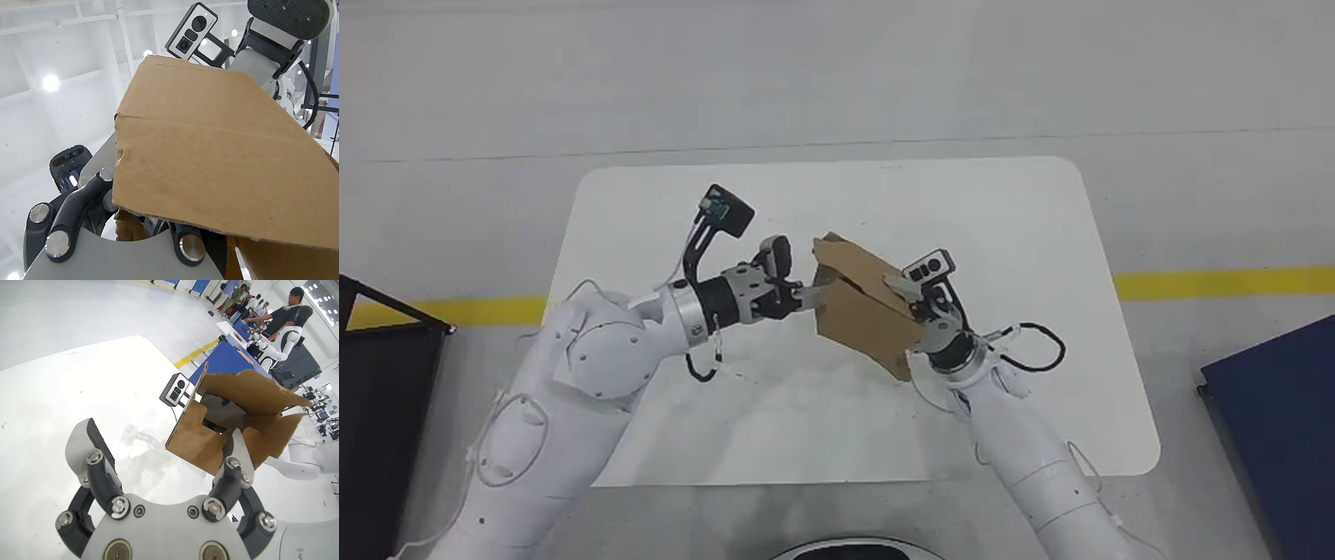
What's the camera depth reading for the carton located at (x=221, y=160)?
0.07m

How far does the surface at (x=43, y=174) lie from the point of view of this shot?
3.58m

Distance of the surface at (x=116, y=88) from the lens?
3.69m

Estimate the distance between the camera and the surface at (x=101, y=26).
3.19m

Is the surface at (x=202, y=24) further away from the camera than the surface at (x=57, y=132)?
No

